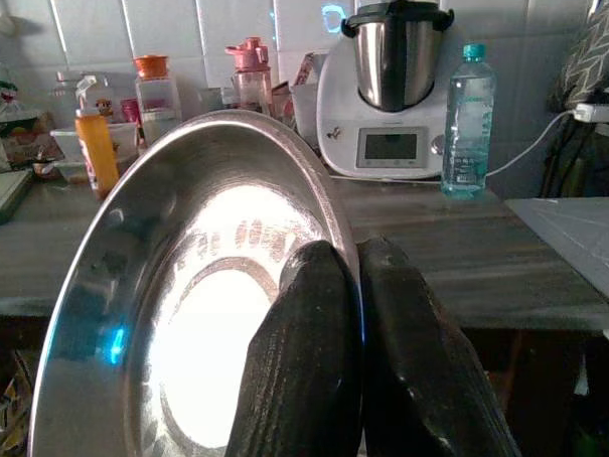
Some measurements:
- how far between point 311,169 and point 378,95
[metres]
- Approximately 0.699 m.
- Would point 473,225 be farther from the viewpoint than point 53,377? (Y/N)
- Y.
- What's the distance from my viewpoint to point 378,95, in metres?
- Approximately 0.751 m.
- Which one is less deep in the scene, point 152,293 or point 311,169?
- Point 311,169.
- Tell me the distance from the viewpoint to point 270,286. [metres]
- Approximately 0.149 m.
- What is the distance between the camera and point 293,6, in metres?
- Approximately 0.913 m.
